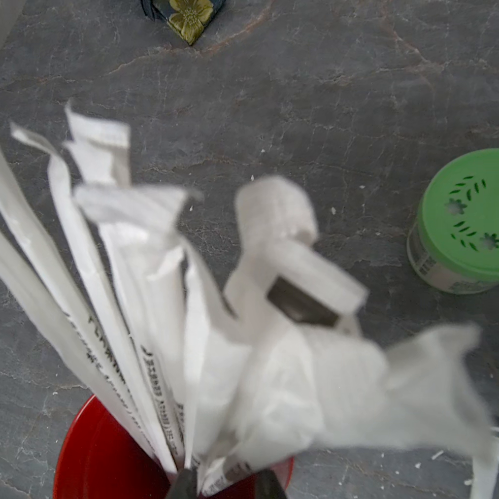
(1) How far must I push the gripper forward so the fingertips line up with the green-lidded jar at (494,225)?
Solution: Approximately 11.0 centimeters.
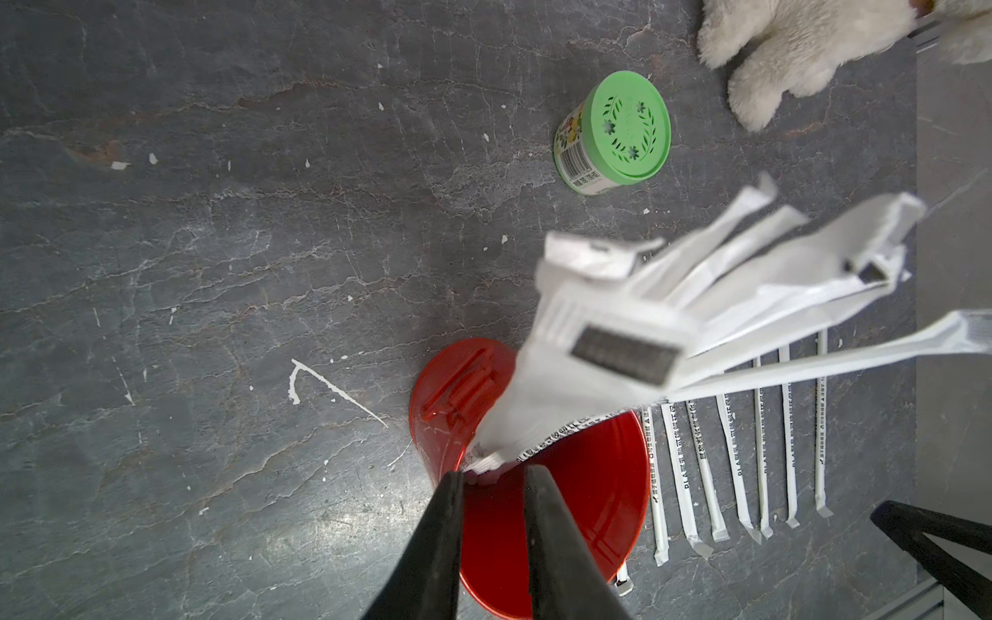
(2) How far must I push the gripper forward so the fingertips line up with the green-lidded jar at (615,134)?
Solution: Approximately 18.7 centimeters.
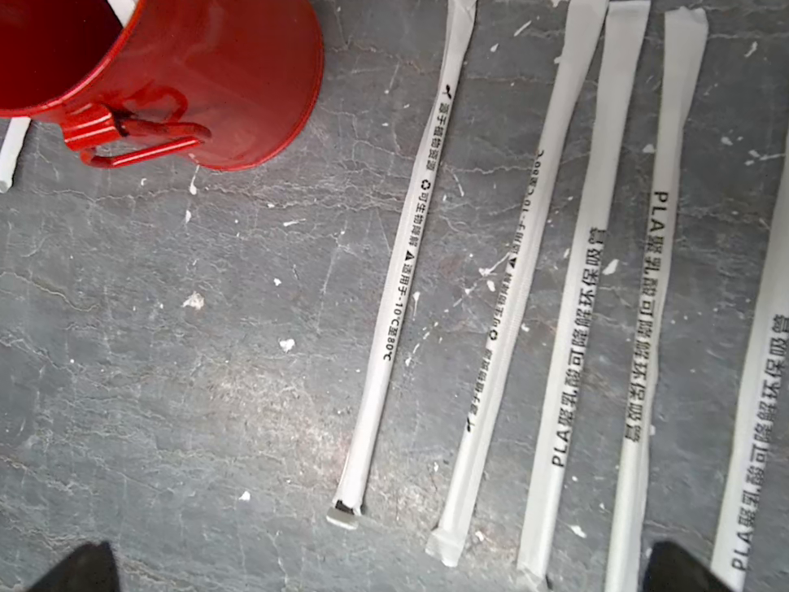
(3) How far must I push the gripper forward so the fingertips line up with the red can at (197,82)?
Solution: Approximately 11.4 centimeters.
